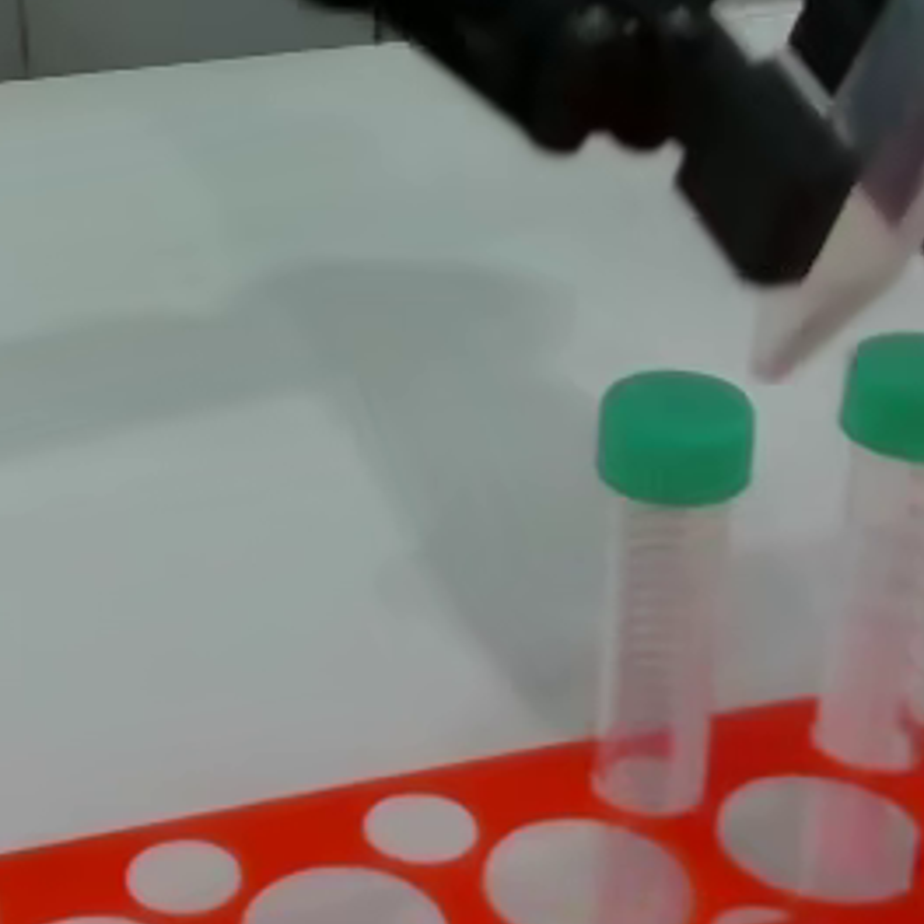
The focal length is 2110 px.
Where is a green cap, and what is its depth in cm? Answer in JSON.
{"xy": [677, 428], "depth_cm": 29.5}
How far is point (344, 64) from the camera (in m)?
0.812
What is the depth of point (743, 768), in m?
0.334
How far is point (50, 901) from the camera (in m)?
0.313
